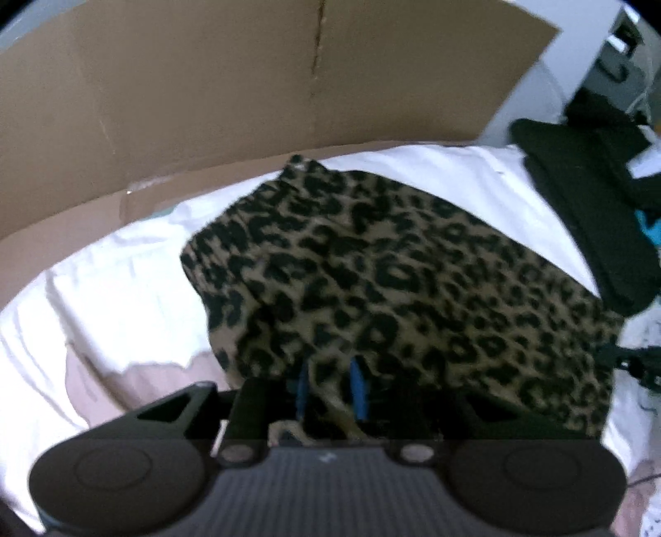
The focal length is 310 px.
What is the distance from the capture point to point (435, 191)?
0.940 feet

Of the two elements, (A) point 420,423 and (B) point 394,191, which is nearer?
(A) point 420,423

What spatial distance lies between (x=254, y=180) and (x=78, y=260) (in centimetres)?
19.1

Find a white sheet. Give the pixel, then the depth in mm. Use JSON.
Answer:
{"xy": [124, 281], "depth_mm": 218}

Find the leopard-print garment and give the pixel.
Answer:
[397, 285]

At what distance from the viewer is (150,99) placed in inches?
7.94

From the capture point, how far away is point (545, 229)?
0.937 feet

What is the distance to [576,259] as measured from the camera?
10.65 inches

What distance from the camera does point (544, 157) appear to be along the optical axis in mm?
329

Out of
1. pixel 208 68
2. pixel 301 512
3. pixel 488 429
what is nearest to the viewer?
pixel 301 512

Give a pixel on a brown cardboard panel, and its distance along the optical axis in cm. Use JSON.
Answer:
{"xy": [186, 103], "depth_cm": 22.1}

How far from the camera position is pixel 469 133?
14.28 inches

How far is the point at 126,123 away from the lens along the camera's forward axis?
0.21 metres

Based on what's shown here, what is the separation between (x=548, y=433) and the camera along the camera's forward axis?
5.6 centimetres

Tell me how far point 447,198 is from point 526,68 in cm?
24.9

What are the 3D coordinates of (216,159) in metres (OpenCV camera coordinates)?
(-0.115, -0.127, 0.285)

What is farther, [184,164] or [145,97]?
[184,164]

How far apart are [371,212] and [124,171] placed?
25.2 centimetres

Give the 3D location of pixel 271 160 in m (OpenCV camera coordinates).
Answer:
(-0.059, -0.128, 0.302)

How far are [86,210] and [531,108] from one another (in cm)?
62.7
